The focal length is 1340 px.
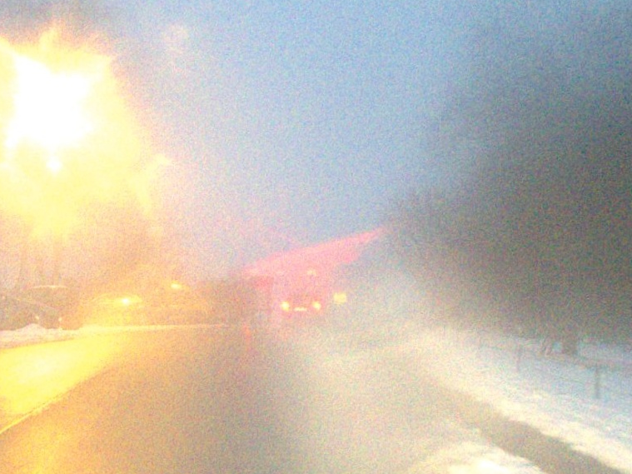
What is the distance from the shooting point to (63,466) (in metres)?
10.3

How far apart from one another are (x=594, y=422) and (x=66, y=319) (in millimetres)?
28637

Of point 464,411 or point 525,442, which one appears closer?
point 525,442

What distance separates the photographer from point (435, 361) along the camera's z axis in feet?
70.5

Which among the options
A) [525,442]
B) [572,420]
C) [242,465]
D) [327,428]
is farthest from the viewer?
[327,428]

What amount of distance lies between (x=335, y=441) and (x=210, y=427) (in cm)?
152

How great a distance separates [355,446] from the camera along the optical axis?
12022mm

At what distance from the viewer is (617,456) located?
10.7m

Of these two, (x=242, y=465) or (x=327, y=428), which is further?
(x=327, y=428)

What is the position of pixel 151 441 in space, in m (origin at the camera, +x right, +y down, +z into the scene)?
(-1.47, 1.74, 11.89)

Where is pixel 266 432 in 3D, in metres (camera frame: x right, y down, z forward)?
(-0.48, 1.79, 12.90)

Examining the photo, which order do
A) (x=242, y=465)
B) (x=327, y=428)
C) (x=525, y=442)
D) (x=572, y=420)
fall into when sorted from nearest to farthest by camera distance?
(x=242, y=465) → (x=525, y=442) → (x=572, y=420) → (x=327, y=428)

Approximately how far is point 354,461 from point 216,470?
4.06 feet

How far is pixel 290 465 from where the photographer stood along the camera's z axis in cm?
1075

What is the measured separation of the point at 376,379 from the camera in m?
18.3

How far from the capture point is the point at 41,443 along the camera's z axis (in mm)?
11758

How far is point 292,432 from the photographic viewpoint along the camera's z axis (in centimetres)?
1305

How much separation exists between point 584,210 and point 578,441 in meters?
21.3

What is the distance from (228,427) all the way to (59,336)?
21.8 meters

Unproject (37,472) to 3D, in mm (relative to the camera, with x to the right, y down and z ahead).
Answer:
(-2130, 1724, 10138)

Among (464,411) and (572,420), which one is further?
(464,411)

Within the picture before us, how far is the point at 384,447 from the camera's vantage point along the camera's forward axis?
12038 mm

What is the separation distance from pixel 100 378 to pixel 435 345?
26.5 ft
